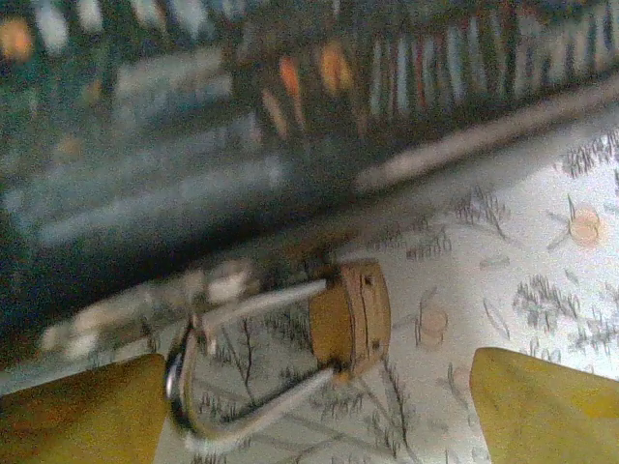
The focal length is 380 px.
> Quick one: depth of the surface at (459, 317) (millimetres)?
123
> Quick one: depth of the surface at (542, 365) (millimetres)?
79
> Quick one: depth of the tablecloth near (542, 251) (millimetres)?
131
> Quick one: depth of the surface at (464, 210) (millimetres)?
131
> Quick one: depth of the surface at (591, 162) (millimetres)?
141
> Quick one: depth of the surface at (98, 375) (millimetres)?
79
